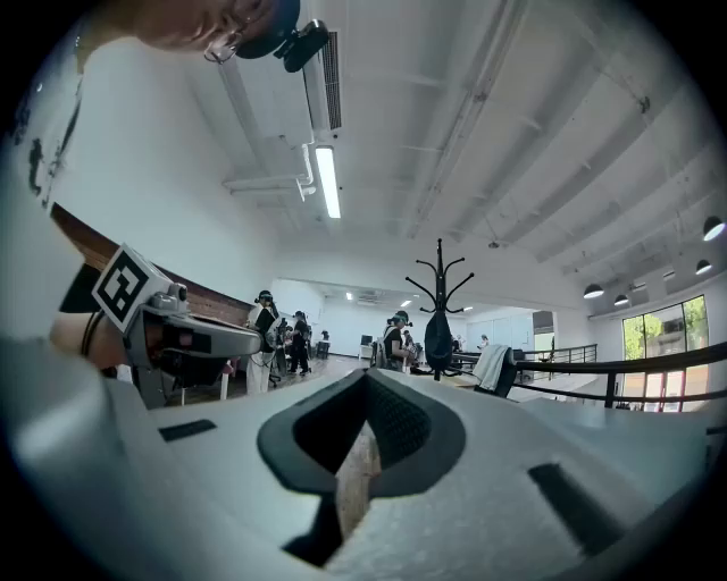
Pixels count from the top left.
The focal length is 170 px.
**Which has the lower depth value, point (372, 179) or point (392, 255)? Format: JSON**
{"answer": "point (372, 179)"}

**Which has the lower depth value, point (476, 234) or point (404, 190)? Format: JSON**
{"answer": "point (404, 190)"}

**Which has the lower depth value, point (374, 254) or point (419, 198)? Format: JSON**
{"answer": "point (419, 198)"}

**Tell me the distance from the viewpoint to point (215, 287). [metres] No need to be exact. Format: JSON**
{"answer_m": 2.1}

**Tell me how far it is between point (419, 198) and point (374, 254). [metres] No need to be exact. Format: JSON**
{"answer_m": 1.5}

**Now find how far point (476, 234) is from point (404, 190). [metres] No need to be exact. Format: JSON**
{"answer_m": 1.9}

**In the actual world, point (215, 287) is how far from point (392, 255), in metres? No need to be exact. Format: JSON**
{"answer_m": 3.4}

